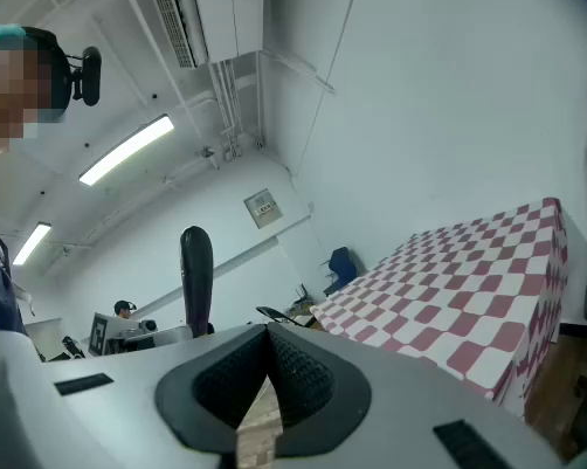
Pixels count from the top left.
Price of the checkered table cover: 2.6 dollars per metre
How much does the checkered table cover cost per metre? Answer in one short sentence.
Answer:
It costs 2.6 dollars per metre.
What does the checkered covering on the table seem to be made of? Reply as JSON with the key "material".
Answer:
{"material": "cloth or plastic sheet"}
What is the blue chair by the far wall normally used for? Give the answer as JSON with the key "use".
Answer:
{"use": "sitting on"}
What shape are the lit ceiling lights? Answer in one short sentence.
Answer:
They are long, thin rectangles.
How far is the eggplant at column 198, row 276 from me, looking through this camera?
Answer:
Approximately 0.2 meters.
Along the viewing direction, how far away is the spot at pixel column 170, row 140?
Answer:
Close to 1.9 meters.
